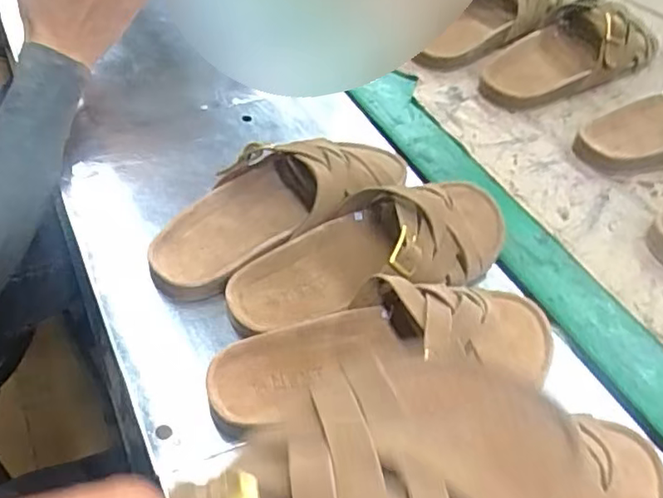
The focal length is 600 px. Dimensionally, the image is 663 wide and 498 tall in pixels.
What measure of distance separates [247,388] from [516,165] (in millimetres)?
350

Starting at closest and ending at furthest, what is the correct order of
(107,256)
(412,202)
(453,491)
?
(453,491) → (412,202) → (107,256)

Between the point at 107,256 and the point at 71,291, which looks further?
the point at 71,291

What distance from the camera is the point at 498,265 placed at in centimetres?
50.2

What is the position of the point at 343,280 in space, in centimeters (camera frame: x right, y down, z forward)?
(0.8, 2.4, 46.0)

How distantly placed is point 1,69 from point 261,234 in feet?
2.939

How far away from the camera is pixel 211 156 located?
0.552 meters

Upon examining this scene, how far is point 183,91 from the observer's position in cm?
61.5

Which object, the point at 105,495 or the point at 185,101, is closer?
the point at 105,495

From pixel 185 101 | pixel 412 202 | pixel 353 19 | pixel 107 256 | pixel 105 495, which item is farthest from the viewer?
pixel 353 19

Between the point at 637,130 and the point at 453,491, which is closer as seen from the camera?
the point at 453,491

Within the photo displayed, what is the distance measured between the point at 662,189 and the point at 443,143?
19.8 centimetres

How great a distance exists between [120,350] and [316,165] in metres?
0.201

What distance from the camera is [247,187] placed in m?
0.506

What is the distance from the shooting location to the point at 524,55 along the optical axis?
0.695 m

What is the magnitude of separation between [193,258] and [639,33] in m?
0.567

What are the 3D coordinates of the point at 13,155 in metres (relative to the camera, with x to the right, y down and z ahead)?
(-0.262, -0.078, 0.472)

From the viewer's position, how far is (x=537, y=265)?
51.0cm

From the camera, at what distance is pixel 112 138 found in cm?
55.8

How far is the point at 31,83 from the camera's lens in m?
0.498

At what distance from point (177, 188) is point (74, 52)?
0.533ft

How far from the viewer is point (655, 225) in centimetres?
54.9

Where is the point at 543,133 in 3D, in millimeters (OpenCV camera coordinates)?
(205, -113, 631)
